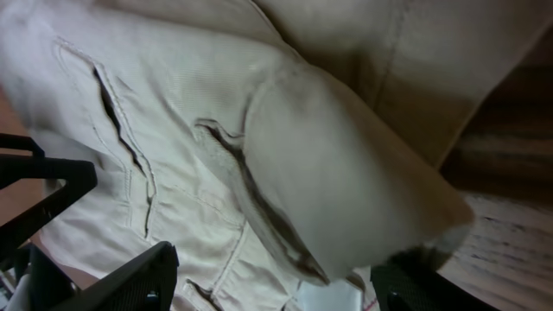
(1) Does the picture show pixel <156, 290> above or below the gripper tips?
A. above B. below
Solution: B
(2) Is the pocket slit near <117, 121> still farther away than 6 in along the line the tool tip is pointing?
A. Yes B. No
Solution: B
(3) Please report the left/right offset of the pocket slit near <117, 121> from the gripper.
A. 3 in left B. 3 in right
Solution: A
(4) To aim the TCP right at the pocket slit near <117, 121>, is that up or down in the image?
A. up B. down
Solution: A
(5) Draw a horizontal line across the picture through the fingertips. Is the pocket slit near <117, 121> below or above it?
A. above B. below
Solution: A
